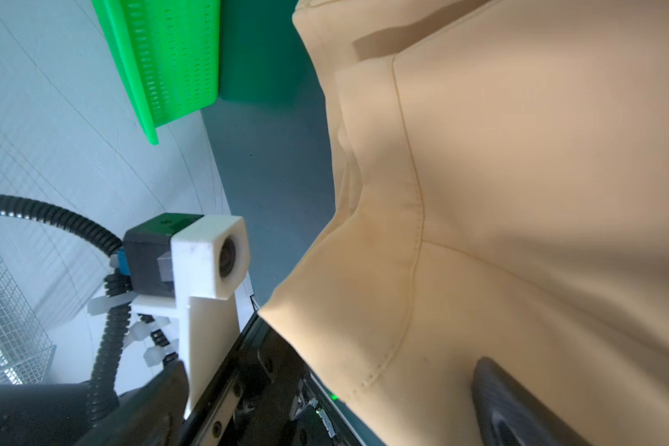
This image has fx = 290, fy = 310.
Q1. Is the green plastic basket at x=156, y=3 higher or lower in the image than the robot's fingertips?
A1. higher

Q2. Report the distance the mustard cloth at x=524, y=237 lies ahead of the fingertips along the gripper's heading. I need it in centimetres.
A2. approx. 2.7 cm

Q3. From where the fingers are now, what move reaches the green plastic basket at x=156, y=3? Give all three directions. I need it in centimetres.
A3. left 13.0 cm / up 12.3 cm / forward 20.9 cm

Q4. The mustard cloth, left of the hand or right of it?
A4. right

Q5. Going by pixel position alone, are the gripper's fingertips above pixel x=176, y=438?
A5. yes

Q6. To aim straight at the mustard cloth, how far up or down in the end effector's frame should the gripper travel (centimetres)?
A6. up 3.3 cm

